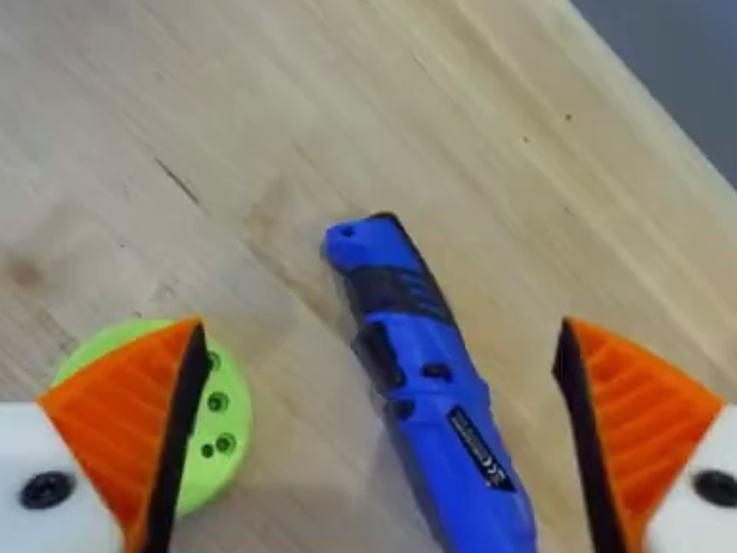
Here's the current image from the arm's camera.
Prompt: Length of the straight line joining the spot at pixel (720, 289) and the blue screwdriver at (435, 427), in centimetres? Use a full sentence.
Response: distance from the spot at pixel (720, 289) to the blue screwdriver at (435, 427) is roughly 29 centimetres

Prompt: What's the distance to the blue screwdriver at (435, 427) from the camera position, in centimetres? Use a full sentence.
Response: Measured from the camera, the blue screwdriver at (435, 427) is 33 centimetres away.

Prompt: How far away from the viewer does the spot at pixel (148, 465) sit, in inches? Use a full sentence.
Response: Relative to the camera, the spot at pixel (148, 465) sits at a depth of 5 inches.

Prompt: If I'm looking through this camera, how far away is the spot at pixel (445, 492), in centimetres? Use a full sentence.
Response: Measured from the camera, the spot at pixel (445, 492) is 33 centimetres away.

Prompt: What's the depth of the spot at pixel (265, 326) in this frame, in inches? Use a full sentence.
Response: In camera coordinates, the spot at pixel (265, 326) has a depth of 14 inches.

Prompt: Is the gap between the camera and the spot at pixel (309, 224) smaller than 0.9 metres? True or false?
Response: True.

